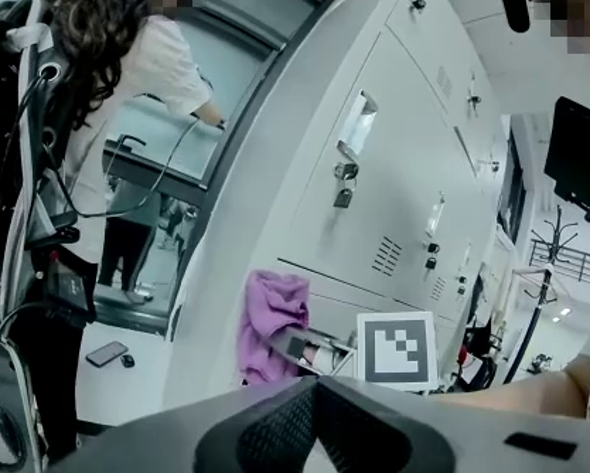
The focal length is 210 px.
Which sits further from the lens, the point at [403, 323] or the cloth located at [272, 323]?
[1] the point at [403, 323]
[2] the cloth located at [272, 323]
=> [2]
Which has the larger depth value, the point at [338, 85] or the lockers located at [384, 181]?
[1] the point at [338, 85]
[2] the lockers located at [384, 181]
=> [2]
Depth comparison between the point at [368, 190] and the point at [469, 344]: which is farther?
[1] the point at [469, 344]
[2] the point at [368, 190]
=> [1]
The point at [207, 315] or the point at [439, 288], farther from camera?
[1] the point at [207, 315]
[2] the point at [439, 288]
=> [2]
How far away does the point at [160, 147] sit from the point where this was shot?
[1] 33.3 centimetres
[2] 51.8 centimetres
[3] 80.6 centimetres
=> [3]
